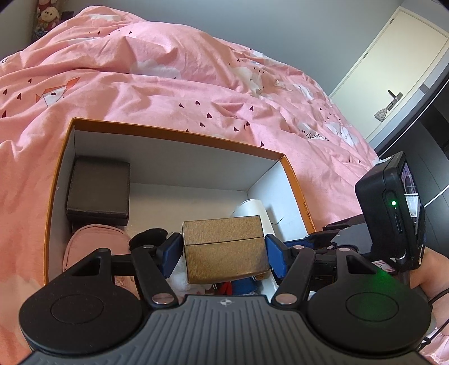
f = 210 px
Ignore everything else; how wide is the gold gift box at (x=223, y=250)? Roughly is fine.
It measures about 2 in.
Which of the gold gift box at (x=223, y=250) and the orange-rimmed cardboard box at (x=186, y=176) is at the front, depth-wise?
The gold gift box, I think.
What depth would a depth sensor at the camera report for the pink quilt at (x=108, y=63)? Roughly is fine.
Roughly 15 in.
